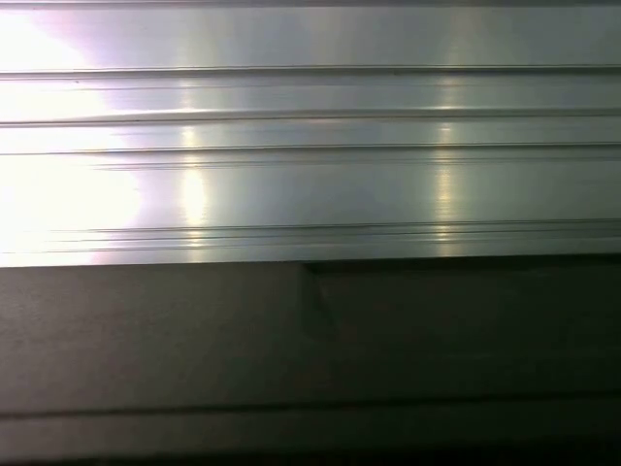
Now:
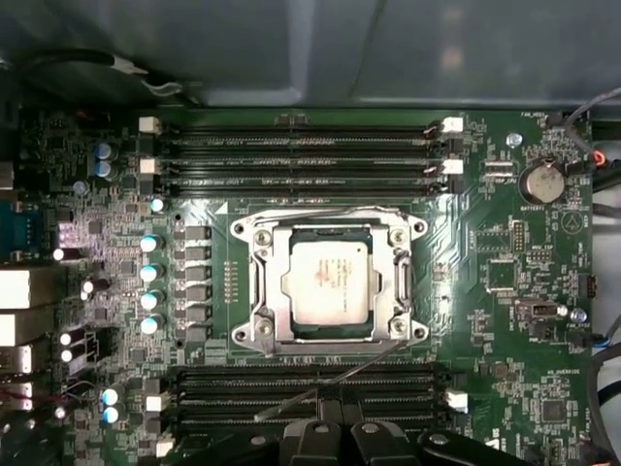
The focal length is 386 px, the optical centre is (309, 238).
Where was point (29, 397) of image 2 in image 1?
out of view
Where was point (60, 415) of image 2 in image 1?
out of view
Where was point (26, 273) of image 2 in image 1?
out of view
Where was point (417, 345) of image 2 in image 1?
out of view
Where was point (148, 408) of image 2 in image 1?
out of view
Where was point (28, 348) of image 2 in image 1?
out of view
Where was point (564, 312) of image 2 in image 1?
out of view
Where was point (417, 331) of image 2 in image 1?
out of view
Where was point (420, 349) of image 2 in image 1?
out of view
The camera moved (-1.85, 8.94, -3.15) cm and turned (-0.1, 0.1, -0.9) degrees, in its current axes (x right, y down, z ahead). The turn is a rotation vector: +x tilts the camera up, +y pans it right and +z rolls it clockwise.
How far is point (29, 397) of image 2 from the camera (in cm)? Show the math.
Match in image 1: out of view, so can't triangulate
Depth by eye ≈ 18.3 cm
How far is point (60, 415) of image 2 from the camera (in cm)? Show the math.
Match in image 1: out of view, so can't triangulate
Depth by eye ≈ 18.7 cm
